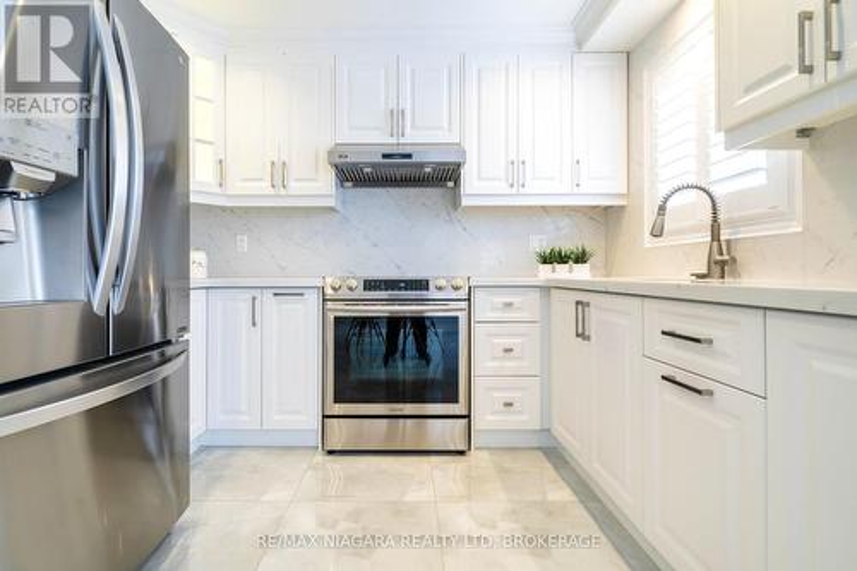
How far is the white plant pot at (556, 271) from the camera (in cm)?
284.6
